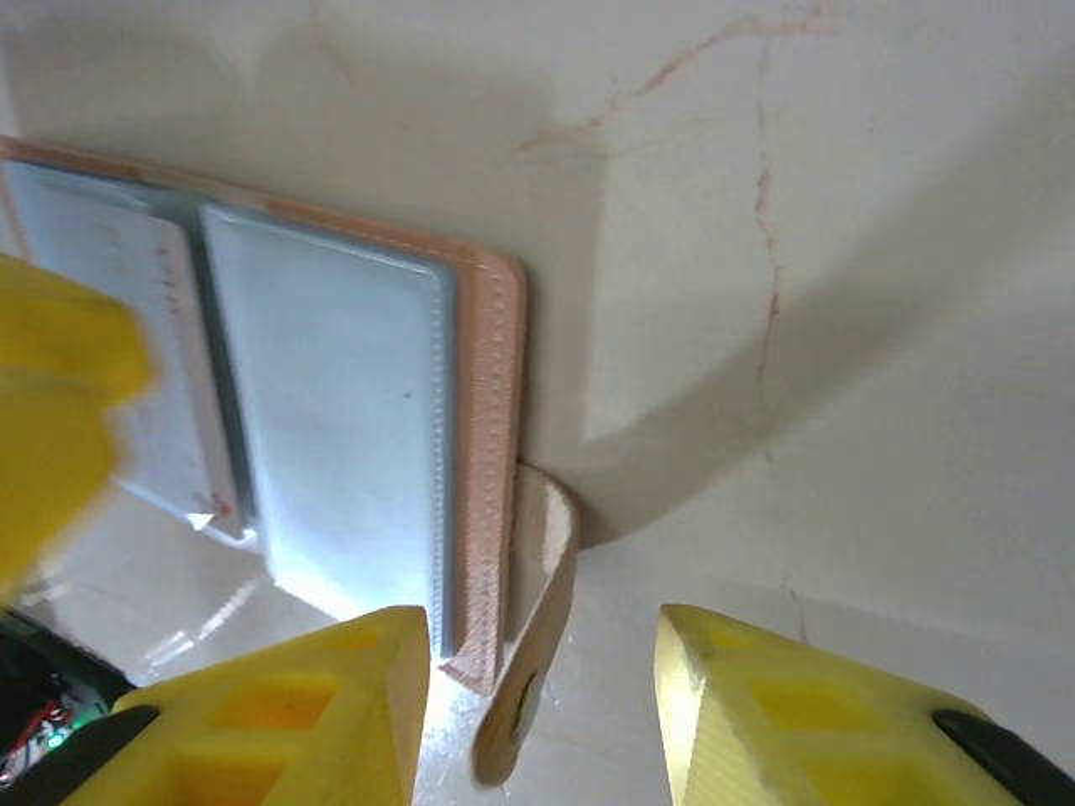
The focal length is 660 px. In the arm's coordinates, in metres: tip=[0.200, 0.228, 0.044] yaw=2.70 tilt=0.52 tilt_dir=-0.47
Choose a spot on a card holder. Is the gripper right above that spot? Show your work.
Card holder: at (345, 405)
Going straight down, the gripper lands at: (629, 526)
Offset right in the image ≈ -0.056 m
Offset up in the image ≈ 0.014 m
Image right, in the arm's axes = (cos(yaw), sin(yaw)) = (cos(2.70), sin(2.70)) = (-0.904, 0.427)
Image up, in the arm's axes = (-sin(yaw), cos(yaw)) = (-0.427, -0.904)
Move = offset right × image right + offset up × image up = -0.056 × (-0.904, 0.427) + 0.014 × (-0.427, -0.904) = (0.045, -0.037) m
Target = tip + move = (0.200, 0.228) + (0.045, -0.037) = (0.245, 0.191) m
Distance to move = √(0.045² + (-0.037)²) = 0.058 m
Lined up (within 0.02 m)? 0.058 ≥ 0.02, so no
